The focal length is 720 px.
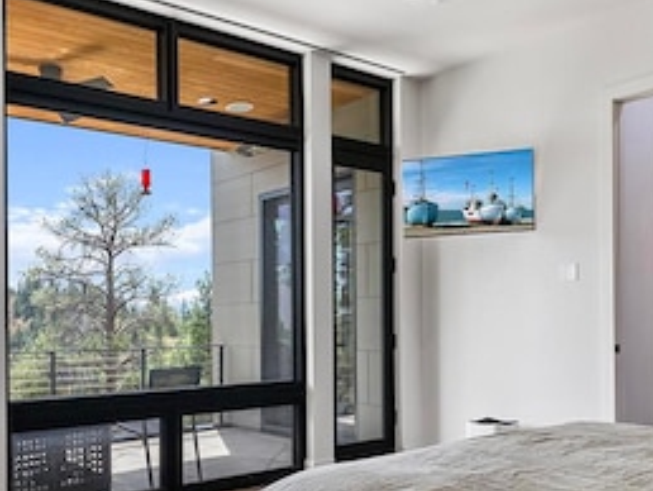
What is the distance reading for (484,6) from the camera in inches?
181

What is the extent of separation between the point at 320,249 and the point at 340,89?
1.26m

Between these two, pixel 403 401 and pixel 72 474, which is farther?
pixel 403 401

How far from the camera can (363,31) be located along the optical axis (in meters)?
4.92

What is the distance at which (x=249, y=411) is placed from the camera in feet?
15.5

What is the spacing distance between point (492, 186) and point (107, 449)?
3.10 m

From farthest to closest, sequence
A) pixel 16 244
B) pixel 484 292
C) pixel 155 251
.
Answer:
pixel 484 292
pixel 155 251
pixel 16 244

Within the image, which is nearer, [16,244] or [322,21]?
[16,244]

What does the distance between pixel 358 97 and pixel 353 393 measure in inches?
88.1

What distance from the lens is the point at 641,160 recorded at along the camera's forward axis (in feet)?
17.7

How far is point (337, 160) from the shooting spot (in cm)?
538

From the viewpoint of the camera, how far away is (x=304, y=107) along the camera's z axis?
5152 millimetres

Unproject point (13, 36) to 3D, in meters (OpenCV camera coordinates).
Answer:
(-1.71, -1.13, 3.81)

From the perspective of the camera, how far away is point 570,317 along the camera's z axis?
189 inches

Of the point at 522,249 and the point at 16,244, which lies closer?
the point at 16,244

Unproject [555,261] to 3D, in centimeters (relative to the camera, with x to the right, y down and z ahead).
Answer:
(143, 13, 492)

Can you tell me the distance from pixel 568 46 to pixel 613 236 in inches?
50.1

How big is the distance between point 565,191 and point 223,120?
2.23 m

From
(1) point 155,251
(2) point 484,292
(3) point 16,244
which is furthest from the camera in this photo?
(2) point 484,292

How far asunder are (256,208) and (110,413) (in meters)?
1.78

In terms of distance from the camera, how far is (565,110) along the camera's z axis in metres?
4.97

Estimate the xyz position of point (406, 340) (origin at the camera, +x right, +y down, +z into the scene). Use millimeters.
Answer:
(572, 746, 5575)

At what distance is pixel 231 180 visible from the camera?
193 inches
